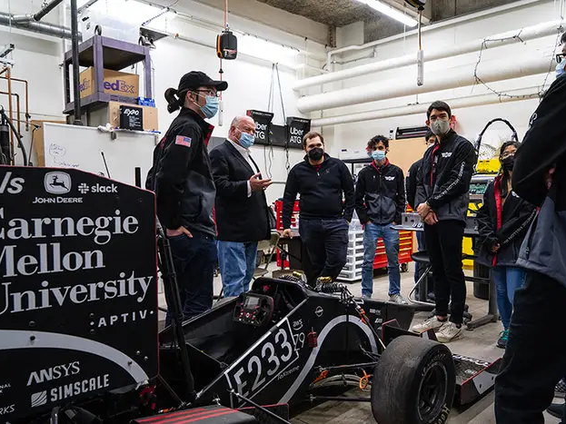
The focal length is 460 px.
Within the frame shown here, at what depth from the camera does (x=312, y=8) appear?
9731 mm

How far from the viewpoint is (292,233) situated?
576cm

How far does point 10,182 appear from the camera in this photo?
108cm

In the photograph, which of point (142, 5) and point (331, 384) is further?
point (142, 5)

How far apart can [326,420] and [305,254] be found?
2.45m

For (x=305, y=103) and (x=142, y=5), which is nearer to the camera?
(x=142, y=5)

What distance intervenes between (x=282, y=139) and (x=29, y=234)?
8935 mm

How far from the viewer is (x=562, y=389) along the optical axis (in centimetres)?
259

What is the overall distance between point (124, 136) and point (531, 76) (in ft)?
21.7

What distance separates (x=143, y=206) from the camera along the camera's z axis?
1322 mm

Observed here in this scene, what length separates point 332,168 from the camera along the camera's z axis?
4.13 meters

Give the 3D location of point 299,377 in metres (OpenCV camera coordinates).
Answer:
(0.08, 0.76, 2.12)

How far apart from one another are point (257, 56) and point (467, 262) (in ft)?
18.6

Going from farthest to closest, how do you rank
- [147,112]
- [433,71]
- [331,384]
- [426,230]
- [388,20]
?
[388,20], [433,71], [147,112], [426,230], [331,384]

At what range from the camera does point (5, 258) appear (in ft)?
3.55

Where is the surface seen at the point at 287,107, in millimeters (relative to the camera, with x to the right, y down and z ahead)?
(101, -2294, 10171)

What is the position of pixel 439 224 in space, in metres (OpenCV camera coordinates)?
(1.16, 0.09, 3.44)

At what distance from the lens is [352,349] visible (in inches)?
93.7

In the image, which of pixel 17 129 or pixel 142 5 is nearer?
pixel 17 129

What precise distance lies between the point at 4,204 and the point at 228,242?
216 centimetres

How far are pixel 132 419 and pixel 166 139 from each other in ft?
4.70

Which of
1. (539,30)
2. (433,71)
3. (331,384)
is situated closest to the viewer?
(331,384)

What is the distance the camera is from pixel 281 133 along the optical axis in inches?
388
